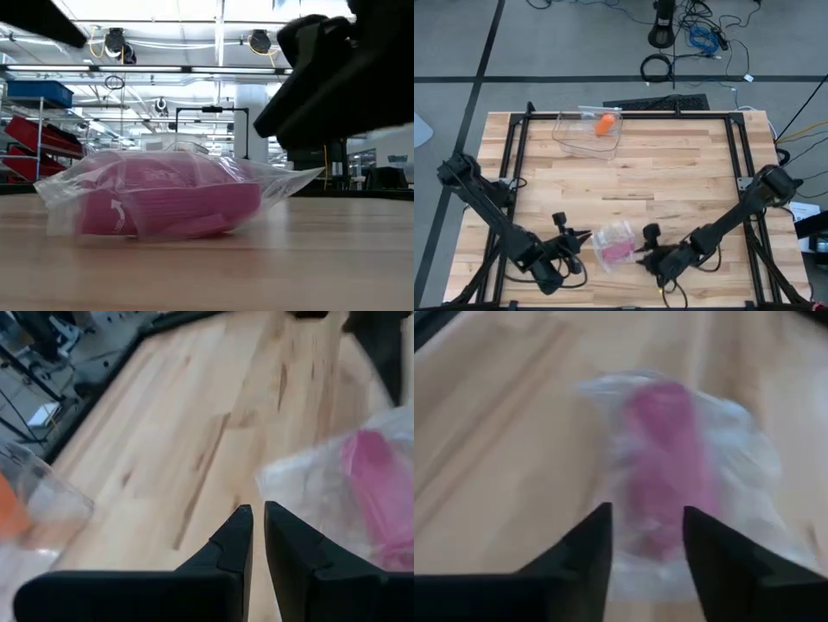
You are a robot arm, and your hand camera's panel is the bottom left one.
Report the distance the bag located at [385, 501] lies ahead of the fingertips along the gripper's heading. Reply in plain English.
Counting only the direction the gripper points, the bag located at [385, 501] is ahead of the jaw tips by 11.9 centimeters.
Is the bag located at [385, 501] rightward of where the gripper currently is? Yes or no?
yes
